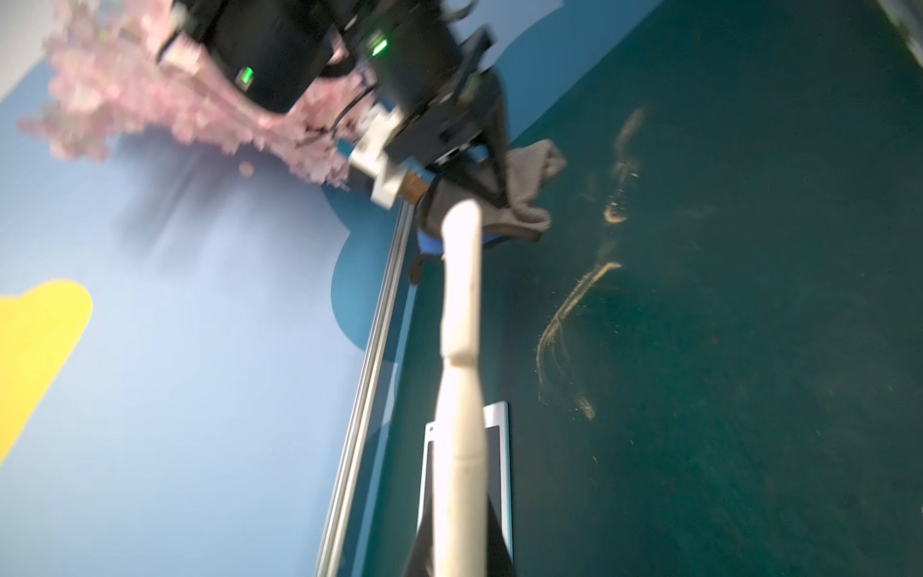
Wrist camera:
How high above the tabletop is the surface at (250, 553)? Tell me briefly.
The surface at (250, 553) is 7.1 inches above the tabletop.
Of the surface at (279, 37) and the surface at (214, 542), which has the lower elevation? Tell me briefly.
The one that's lower is the surface at (214, 542).
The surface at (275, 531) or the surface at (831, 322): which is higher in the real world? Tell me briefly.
Of the surface at (275, 531) and the surface at (831, 322), the surface at (275, 531) is higher.
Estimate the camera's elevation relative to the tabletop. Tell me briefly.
The camera is 12.0 inches above the tabletop.
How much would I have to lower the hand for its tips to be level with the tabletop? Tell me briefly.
The fingertips are 9.4 inches off the tabletop.
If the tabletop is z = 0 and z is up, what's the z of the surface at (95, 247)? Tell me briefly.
The surface at (95, 247) is 19.2 inches above the tabletop.
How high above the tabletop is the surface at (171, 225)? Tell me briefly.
The surface at (171, 225) is 16.9 inches above the tabletop.
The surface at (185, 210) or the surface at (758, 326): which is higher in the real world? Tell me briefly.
Of the surface at (185, 210) and the surface at (758, 326), the surface at (185, 210) is higher.
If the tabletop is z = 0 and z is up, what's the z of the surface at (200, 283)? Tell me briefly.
Measured up from the tabletop, the surface at (200, 283) is at 14.5 inches.
